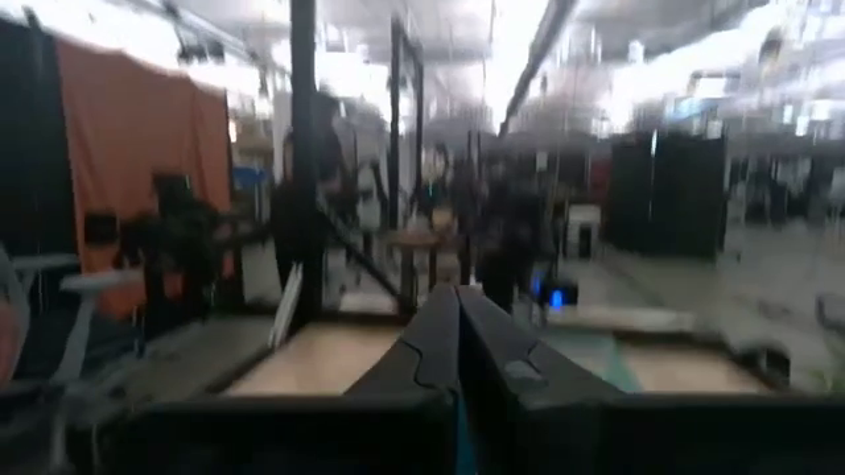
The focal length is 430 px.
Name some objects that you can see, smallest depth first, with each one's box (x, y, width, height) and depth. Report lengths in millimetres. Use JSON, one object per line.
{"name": "black metal frame", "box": [290, 0, 35, 322], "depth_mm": 763}
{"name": "wooden stool", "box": [386, 231, 66, 69], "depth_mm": 2079}
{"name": "black metal frame", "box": [387, 17, 37, 213], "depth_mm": 4084}
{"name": "black partition panel", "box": [652, 133, 73, 126], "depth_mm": 4897}
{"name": "black partition panel", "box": [605, 133, 47, 119], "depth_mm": 5086}

